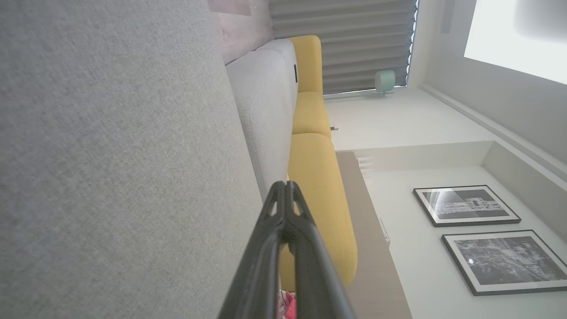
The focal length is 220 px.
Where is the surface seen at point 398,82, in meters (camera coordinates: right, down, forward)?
(1.916, -1.447, 3.569)

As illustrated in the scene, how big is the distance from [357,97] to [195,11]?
11.503ft

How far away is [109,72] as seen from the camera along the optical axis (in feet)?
0.44

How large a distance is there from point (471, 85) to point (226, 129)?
10.904 feet

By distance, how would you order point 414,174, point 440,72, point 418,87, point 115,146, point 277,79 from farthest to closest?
1. point 418,87
2. point 440,72
3. point 414,174
4. point 277,79
5. point 115,146

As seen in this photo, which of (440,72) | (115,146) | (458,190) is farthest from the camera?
(440,72)

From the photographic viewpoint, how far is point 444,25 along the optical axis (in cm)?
284.2

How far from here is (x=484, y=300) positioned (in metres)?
1.12

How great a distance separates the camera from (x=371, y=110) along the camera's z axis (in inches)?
114.05

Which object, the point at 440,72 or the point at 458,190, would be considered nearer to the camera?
the point at 458,190

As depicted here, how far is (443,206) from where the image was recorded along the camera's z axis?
169.6 centimetres

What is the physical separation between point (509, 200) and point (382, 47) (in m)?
2.71

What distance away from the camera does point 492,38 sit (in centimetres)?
208.7

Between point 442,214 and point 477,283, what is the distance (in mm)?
561

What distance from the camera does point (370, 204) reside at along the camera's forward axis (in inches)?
58.14

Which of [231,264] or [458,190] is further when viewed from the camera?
[458,190]

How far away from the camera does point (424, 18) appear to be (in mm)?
2987

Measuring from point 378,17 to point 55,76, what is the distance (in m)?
3.98

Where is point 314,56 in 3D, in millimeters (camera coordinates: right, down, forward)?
(387, -1395, 2649)

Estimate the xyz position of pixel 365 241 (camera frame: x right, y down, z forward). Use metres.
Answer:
(0.471, 0.415, 1.231)

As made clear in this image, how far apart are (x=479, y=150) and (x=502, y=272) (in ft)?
4.10

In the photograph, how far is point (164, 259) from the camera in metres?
0.17
